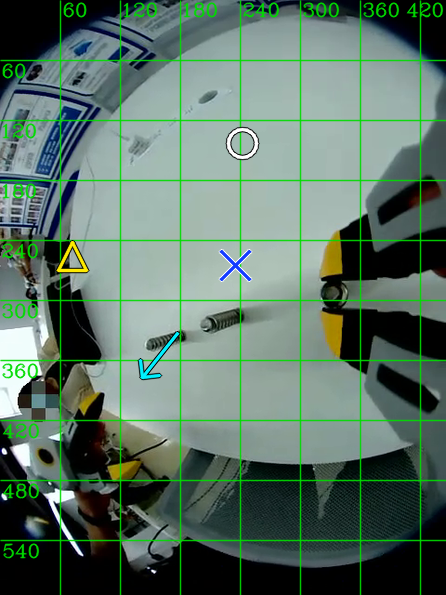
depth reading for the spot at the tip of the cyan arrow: 313 mm
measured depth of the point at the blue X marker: 207 mm
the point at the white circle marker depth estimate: 193 mm
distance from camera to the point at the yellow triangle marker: 519 mm
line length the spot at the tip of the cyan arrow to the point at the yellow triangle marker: 531 mm
